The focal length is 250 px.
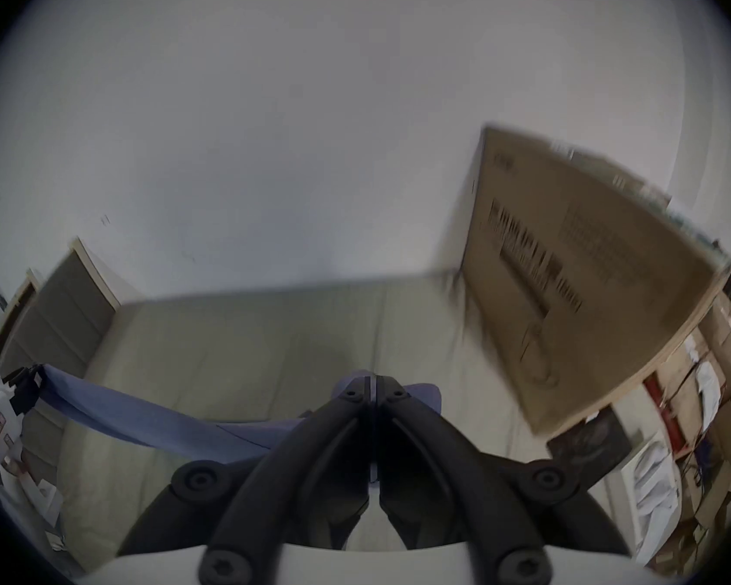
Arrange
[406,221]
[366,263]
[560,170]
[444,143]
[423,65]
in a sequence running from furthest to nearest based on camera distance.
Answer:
1. [366,263]
2. [406,221]
3. [444,143]
4. [423,65]
5. [560,170]

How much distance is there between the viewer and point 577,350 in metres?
0.304

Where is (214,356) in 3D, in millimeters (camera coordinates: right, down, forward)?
(-407, 176, 575)

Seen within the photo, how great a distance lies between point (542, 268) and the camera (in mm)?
391

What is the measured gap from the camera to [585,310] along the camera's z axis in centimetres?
28.7

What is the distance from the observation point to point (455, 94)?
43.3 centimetres

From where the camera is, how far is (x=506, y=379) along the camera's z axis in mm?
498

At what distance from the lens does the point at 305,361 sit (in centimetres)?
56.6

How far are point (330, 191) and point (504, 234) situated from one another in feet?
1.471

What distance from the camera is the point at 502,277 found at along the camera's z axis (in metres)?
0.543

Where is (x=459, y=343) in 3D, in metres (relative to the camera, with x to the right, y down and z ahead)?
(0.235, 0.131, 0.580)

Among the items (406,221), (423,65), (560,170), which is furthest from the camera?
(406,221)

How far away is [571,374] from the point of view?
1.039ft

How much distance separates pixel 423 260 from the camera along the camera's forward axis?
779 mm

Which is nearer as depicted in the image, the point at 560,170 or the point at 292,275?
the point at 560,170

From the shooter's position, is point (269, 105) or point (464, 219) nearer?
point (269, 105)

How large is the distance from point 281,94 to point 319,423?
61.3 cm

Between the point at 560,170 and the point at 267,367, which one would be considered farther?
the point at 267,367

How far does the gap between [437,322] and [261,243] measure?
547mm

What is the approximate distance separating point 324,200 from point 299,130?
0.640 ft

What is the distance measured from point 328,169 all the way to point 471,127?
0.383 meters

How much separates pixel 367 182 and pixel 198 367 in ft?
2.184

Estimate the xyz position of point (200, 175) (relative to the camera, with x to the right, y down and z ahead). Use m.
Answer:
(-0.440, -0.301, 0.510)
